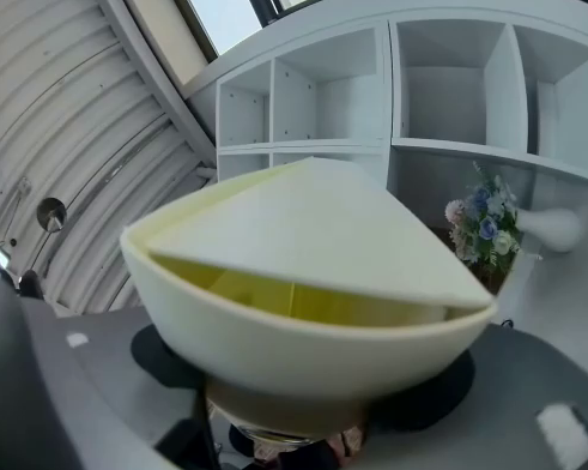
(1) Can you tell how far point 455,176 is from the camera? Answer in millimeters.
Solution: 611 mm
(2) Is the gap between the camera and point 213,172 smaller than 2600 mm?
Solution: Yes
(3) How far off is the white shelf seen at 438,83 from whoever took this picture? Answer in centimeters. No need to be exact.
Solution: 32 cm
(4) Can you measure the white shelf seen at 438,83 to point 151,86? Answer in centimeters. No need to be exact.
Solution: 175 cm
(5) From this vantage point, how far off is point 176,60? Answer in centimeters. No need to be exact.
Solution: 77 cm
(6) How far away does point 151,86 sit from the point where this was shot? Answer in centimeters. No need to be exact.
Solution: 87 cm
